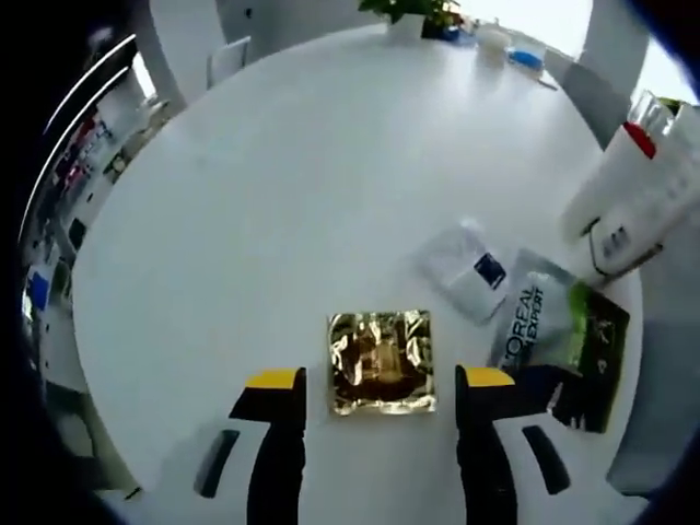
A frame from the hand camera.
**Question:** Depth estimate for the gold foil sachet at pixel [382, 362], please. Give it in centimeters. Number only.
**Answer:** 12.8

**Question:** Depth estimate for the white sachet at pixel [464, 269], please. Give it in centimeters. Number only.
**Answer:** 15.1

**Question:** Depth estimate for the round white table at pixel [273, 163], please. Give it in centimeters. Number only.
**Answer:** 21.1

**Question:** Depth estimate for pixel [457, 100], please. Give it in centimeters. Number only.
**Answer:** 26.2

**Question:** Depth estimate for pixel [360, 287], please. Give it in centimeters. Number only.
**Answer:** 15.1

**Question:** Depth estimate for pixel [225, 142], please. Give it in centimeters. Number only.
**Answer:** 25.1

